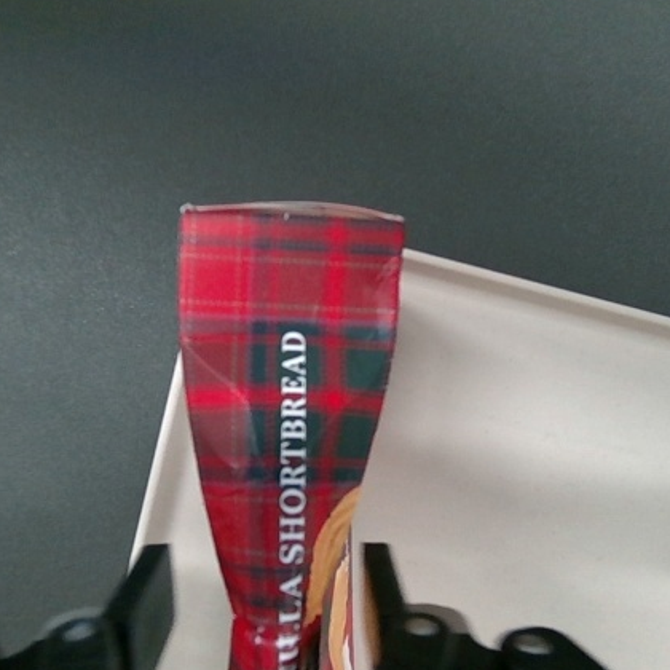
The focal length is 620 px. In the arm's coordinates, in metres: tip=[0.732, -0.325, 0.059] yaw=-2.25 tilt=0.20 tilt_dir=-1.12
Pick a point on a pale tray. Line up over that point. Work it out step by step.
Pale tray: at (559, 488)
Where the gripper would land: (260, 565)
Error right in the image ~ 0.107 m
Error up in the image ~ 0.008 m
Image right, in the arm's axes = (cos(yaw), sin(yaw)) = (cos(-2.25), sin(-2.25)) = (-0.628, -0.778)
Image up, in the arm's axes = (-sin(yaw), cos(yaw)) = (0.778, -0.628)
Move = error right * image right + error up * image up = 0.107 * (-0.628, -0.778) + 0.008 * (0.778, -0.628) = (-0.061, -0.088) m
Goal = tip + move = (0.732, -0.325) + (-0.061, -0.088) = (0.671, -0.413) m
Length of the move = sqrt((-0.061)**2 + (-0.088)**2) = 0.107 m
Lined up before moving (within 0.02 m)? 0.107 >= 0.02, so no
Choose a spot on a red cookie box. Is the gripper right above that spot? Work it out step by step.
Red cookie box: at (294, 375)
Where the gripper would land: (260, 565)
Error right in the image ~ 0.006 m
Error up in the image ~ 0.050 m
Image right, in the arm's axes = (cos(yaw), sin(yaw)) = (cos(-2.25), sin(-2.25)) = (-0.628, -0.778)
Image up, in the arm's axes = (-sin(yaw), cos(yaw)) = (0.778, -0.628)
Move = error right * image right + error up * image up = 0.006 * (-0.628, -0.778) + 0.050 * (0.778, -0.628) = (0.035, -0.036) m
Goal = tip + move = (0.732, -0.325) + (0.035, -0.036) = (0.767, -0.361) m
Length of the move = sqrt(0.035**2 + (-0.036)**2) = 0.050 m
Lined up (within 0.02 m)? 0.050 >= 0.02, so no
